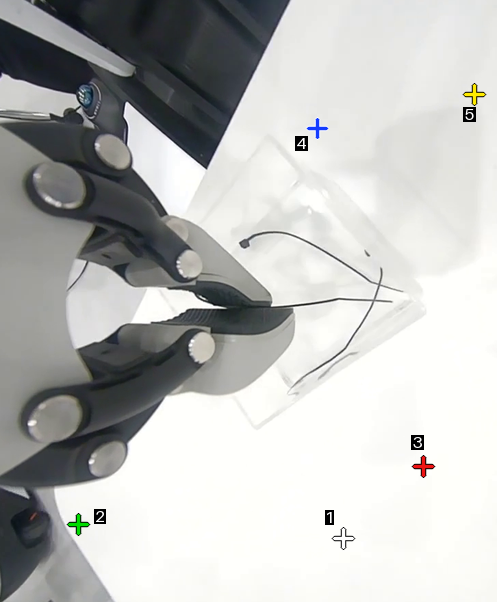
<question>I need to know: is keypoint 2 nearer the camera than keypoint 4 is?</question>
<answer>nope</answer>
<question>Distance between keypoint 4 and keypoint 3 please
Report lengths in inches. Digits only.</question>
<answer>7.2</answer>
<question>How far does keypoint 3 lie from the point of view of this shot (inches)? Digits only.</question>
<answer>5.7</answer>
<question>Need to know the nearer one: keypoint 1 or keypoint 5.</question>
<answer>keypoint 5</answer>
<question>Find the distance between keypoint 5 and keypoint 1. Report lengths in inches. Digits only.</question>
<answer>9.3</answer>
